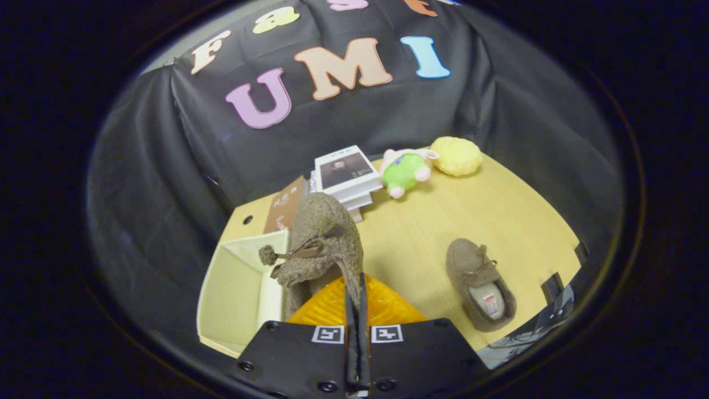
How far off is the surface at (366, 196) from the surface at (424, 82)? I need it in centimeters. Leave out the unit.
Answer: 68.1
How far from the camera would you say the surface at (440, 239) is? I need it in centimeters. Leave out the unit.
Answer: 38.7
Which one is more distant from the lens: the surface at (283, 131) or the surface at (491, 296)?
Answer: surface at (283, 131)
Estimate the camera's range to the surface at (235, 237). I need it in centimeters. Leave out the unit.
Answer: 63.0
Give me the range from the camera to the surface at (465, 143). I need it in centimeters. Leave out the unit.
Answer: 50.3
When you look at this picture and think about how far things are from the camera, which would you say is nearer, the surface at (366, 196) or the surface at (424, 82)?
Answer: surface at (366, 196)
